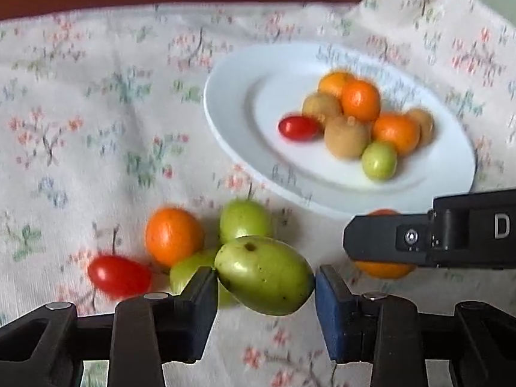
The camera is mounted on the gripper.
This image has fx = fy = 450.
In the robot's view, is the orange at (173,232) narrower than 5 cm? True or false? True
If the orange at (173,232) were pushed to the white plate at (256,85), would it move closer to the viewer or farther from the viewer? Farther
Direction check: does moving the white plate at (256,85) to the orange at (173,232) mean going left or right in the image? Left
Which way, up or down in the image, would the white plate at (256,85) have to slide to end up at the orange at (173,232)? Down
